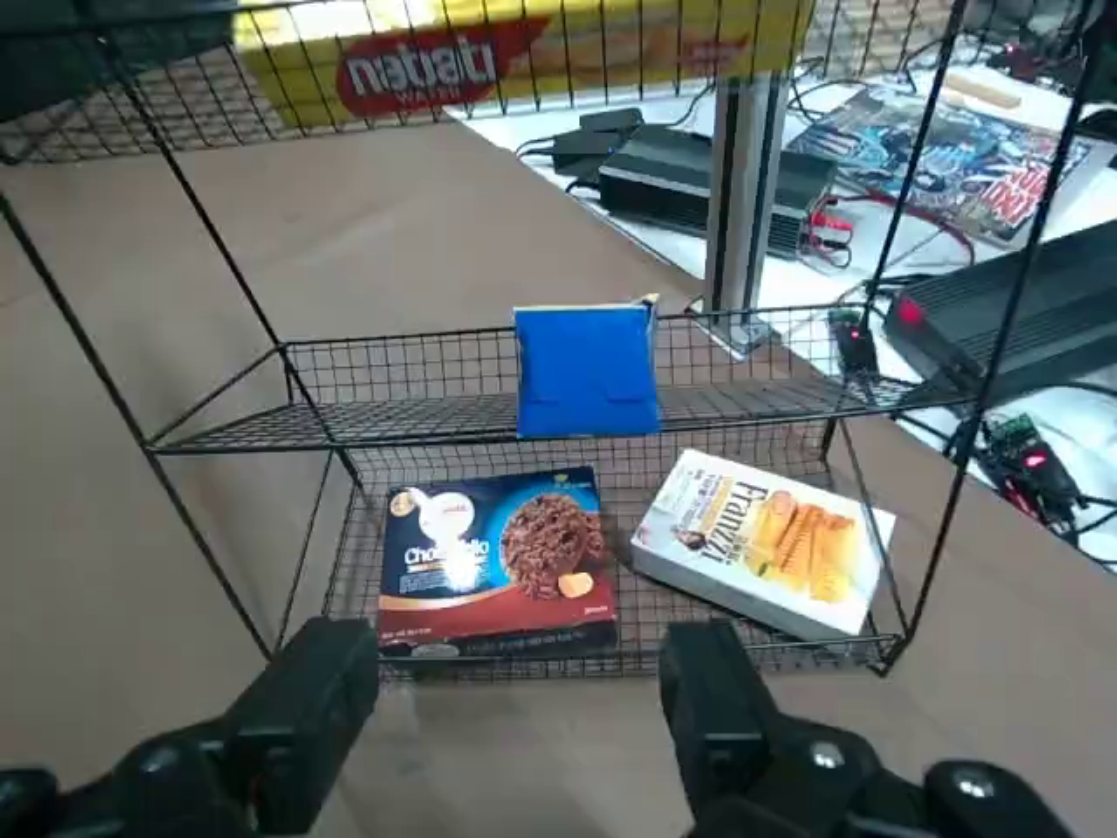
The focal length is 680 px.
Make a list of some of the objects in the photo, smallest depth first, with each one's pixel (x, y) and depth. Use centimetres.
yellow snack box: [332, 61], 23.2 cm
blue pouch: [585, 370], 27.4 cm
white food box: [794, 557], 45.1 cm
metal post: [749, 114], 49.1 cm
black power supply: [948, 325], 57.3 cm
black power supply: [662, 175], 76.3 cm

